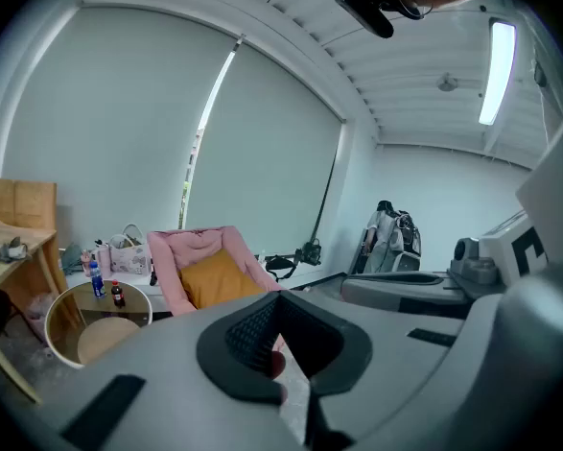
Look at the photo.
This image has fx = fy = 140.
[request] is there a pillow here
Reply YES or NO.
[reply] YES.
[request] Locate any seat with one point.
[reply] x=182, y=249
